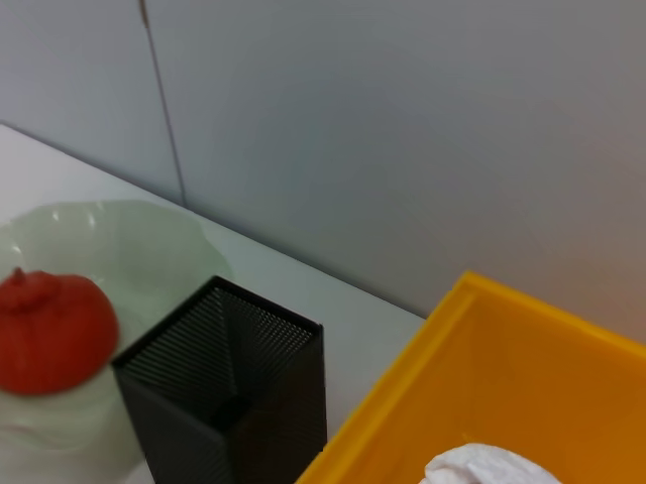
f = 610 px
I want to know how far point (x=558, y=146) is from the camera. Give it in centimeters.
32.6

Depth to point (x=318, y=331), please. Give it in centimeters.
29.5

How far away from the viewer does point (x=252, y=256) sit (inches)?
19.9

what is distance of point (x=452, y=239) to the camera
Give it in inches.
15.8

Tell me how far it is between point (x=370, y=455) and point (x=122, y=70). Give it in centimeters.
39.7

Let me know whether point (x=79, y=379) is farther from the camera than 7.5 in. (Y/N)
Y

